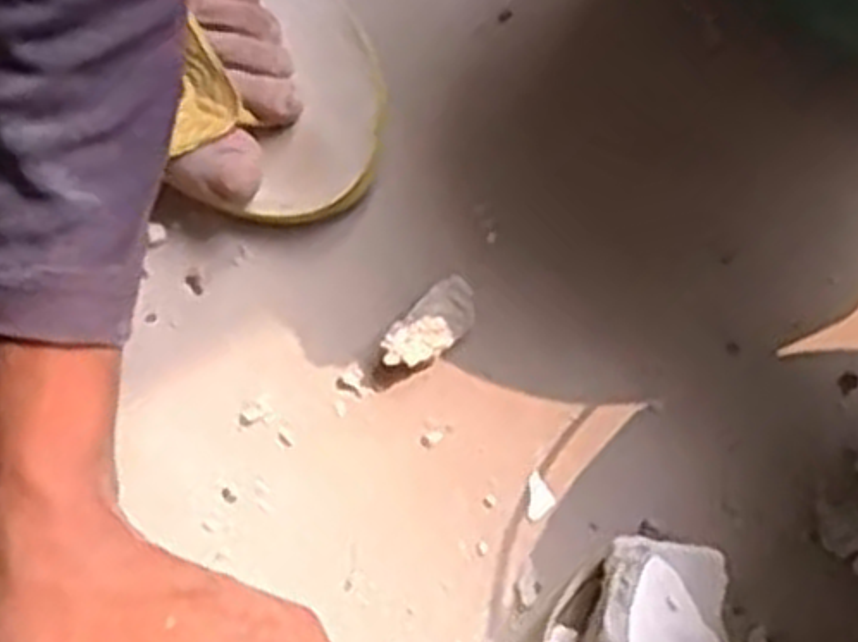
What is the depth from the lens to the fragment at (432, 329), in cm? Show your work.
Edge pixels: (383, 367), (470, 285)
Real size parallel to the image plane ≈ 4.4 cm
Size in pixels = sqrt((470 - 383)^2 + (367 - 285)^2) = 120 px
Focal length ≈ 1320 px
Depth = focal length * real size / size in pixels = 1320 * 4.4 / 120 = 48.4 cm
